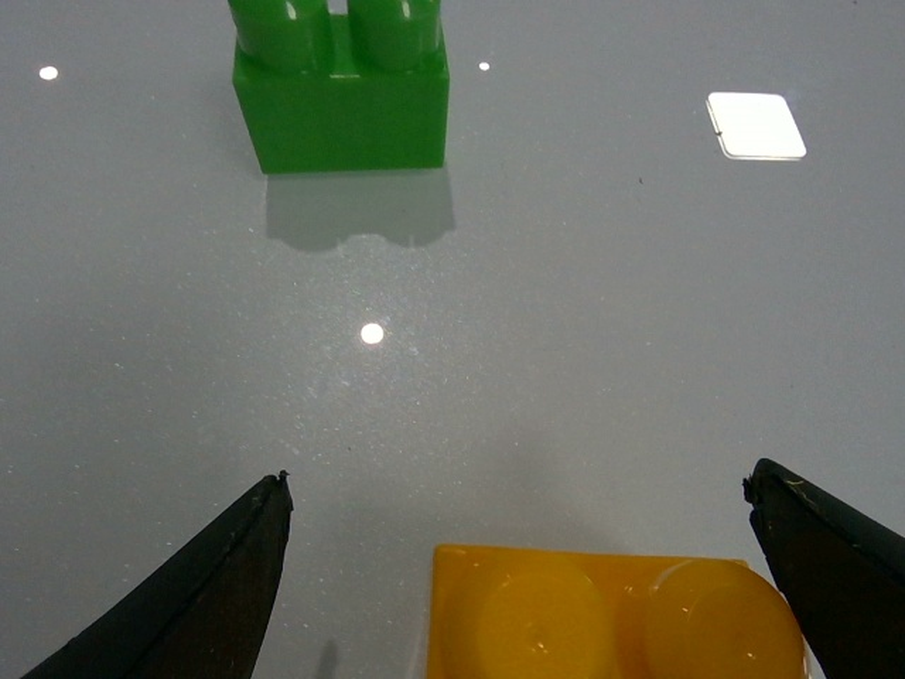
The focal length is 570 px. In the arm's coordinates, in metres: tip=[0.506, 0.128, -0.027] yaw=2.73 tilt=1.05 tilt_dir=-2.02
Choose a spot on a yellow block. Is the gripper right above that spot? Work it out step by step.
Yellow block: pixel (516, 614)
Going straight down, the gripper lands at: (465, 533)
Error right in the image ≈ 0.001 m
Error up in the image ≈ -0.025 m
Image right, in the arm's axes = (cos(yaw), sin(yaw)) = (cos(2.73), sin(2.73)) = (-0.916, 0.400)
Image up, in the arm's axes = (-sin(yaw), cos(yaw)) = (-0.400, -0.916)
Move = error right × image right + error up × image up = 0.001 × (-0.916, 0.400) + (-0.025) × (-0.400, -0.916) = (0.009, 0.023) m
New position = tip + move = (0.506, 0.128) + (0.009, 0.023) = (0.515, 0.151) m
Length of the move = √(0.009² + 0.023²) = 0.025 m
Lined up (within 0.02 m)? 0.025 ≥ 0.02, so no
